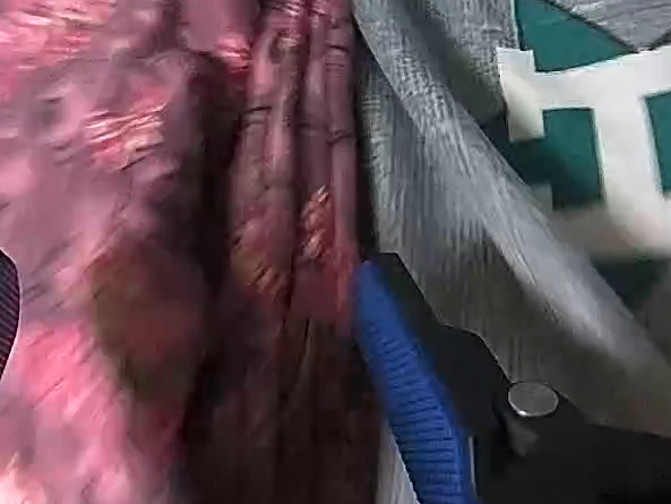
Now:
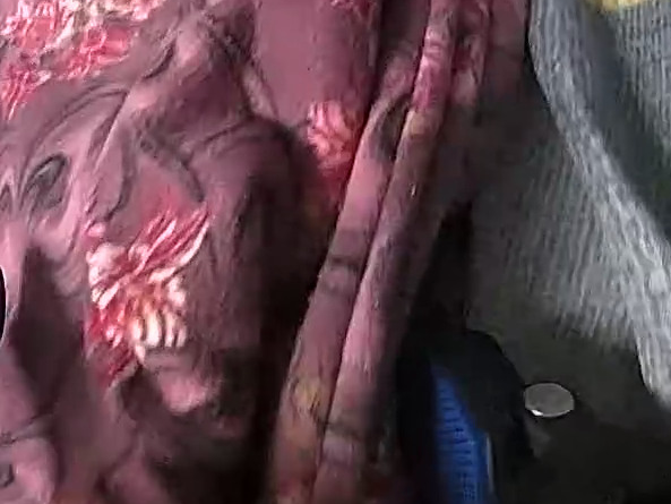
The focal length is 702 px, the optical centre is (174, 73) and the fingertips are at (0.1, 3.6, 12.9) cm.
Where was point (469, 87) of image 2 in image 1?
[318, 24]
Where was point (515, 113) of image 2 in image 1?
[344, 47]
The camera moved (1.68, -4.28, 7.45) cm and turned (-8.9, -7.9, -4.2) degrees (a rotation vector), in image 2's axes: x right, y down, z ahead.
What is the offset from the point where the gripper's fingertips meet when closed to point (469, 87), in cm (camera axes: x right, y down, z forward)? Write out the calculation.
Match in image 1: (318, 24)
Lens distortion: large, but it has little effect on this depth
Without the rotation = (318, 24) rotated by (8.9, 7.9, 4.2) degrees = (435, -77)
Parallax in y = -77 − 87 = -164 px
Pixels from centre = -77 − 73 = -150 px
Depth = (focal length × move down − pixels from centre × move ahead) ÷ parallax = (702 × (-4.28) − (-150) × 7.45) ÷ (-164) = (-3004.56 − (-1117.5)) ÷ (-164) = -1887.06 ÷ (-164) = 11.5 cm
Right of the camera ≈ 5.2 cm
Down from the camera ≈ 0.2 cm
From the fingertips = (right, down, depth) − fingertips = (5.2, 0.2, 11.5) − (0.1, 3.6, 12.9) = (5.1, -3.4, -1.4) cm
Between the fingers? no
